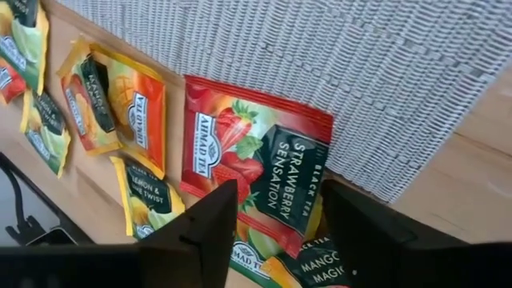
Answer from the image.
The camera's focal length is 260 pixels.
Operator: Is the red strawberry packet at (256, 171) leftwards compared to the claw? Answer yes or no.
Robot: yes
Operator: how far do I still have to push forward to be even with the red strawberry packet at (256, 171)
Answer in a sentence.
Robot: For the fingertips to be even with the red strawberry packet at (256, 171), the arm must advance 0.9 cm.
